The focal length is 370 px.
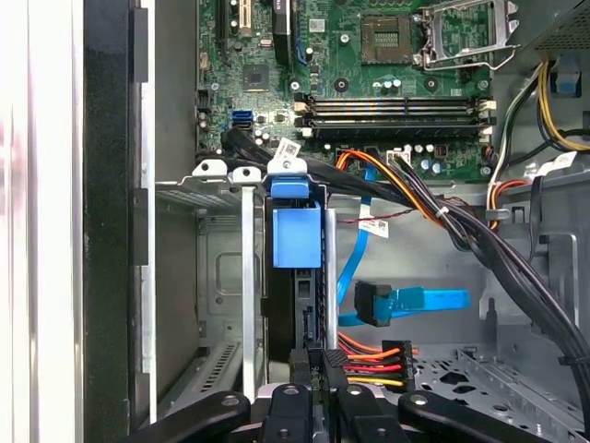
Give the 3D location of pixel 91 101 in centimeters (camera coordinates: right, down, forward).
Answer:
(-8.1, -5.0, 14.6)

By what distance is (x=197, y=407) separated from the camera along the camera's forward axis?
10.4 cm

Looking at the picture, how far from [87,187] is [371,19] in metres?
0.270

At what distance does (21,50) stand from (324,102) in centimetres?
27.8

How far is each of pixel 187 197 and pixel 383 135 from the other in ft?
0.521

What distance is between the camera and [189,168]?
0.269 metres

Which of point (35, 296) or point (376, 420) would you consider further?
point (35, 296)

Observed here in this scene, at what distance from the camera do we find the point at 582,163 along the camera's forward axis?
0.211 meters

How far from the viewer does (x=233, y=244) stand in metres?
0.318

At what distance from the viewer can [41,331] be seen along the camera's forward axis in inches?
12.70

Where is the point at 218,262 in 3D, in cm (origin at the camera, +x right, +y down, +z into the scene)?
(-6.5, 3.2, 31.7)

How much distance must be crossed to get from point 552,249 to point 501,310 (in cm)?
5.7

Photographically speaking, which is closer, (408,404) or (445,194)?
(408,404)

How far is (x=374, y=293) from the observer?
197 mm

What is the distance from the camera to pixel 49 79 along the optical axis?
12.83 inches

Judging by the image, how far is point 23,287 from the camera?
323 mm

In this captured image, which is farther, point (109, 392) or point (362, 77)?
point (362, 77)
